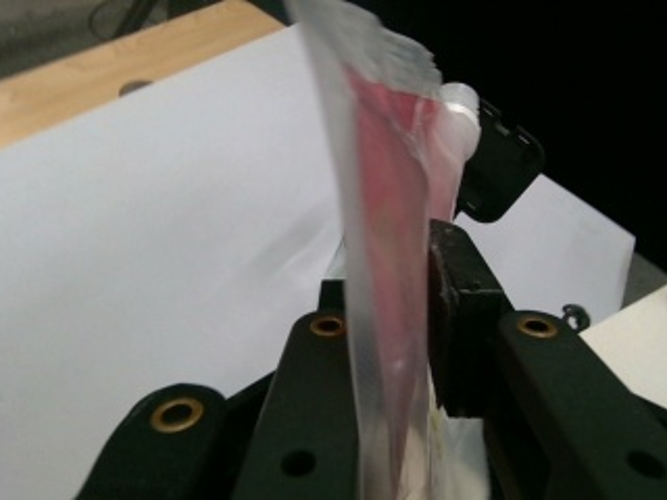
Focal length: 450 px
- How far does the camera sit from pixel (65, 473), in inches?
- 9.7 inches
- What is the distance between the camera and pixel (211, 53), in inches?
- 20.7 inches
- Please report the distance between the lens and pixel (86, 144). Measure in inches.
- 14.9 inches
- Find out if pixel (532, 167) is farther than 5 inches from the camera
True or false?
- true
